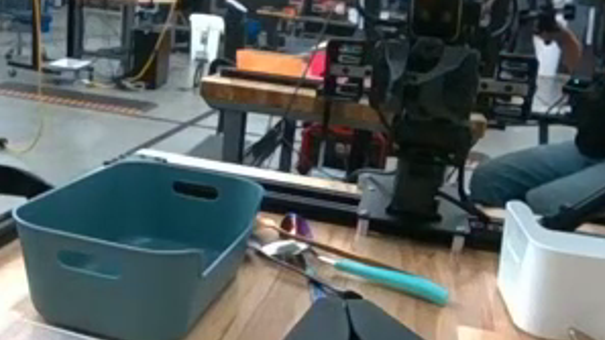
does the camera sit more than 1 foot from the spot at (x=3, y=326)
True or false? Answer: true
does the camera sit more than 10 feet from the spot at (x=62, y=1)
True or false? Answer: true
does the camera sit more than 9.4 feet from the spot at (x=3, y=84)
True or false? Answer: true
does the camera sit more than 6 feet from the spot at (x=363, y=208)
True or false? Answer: false
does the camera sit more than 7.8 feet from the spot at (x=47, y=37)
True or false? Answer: true
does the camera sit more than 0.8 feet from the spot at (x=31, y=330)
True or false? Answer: true
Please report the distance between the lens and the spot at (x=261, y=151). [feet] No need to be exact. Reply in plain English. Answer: About 8 feet.
